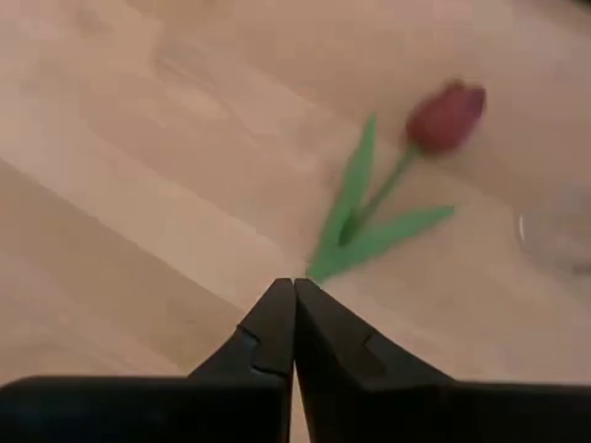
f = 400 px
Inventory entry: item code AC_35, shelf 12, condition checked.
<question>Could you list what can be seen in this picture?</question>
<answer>Tulip, wooden surface, black gripper, clear object at the right edge</answer>
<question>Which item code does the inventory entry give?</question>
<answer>The item code in the entry is AC_35.</answer>
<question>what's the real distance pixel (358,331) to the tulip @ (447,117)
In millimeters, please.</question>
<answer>218</answer>
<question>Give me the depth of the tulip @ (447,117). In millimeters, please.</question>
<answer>258</answer>
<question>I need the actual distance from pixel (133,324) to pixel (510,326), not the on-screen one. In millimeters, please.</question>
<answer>234</answer>
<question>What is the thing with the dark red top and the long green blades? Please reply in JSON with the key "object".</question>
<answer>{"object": "tulip"}</answer>
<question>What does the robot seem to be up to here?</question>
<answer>It seems to be reaching toward a tulip on a wooden surface, perhaps to pick it up.</answer>
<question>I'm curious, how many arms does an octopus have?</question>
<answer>Eight arms</answer>
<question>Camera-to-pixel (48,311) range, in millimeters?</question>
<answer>241</answer>
